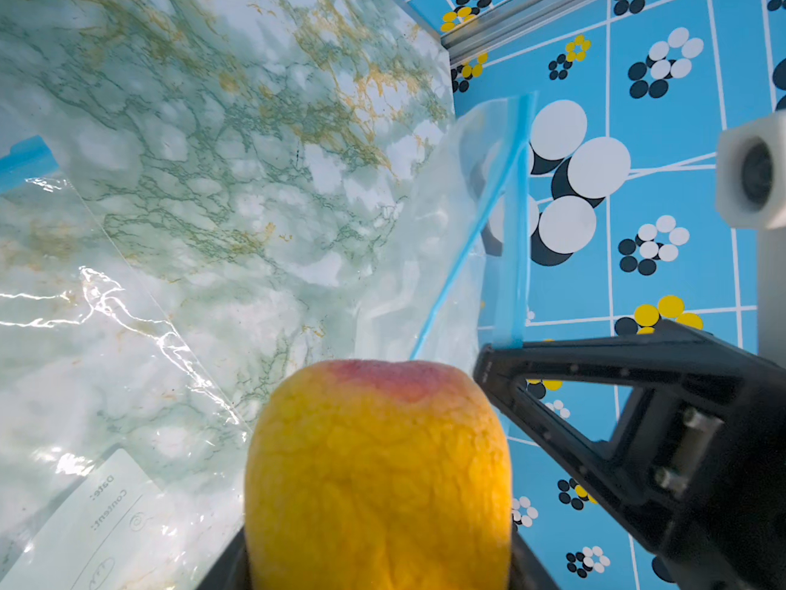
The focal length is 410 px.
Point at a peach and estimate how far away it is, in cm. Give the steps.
Location: (377, 518)
Edge pixels: (245, 522), (511, 522)
Size in pixels = 511 - 245 = 266 px
True size ≈ 5.1 cm
Distance = focal length * true size / size in pixels = 410 * 5.1 / 266 = 7.9 cm
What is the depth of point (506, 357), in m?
0.154
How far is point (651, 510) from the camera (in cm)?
13.6
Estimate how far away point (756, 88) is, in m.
0.469
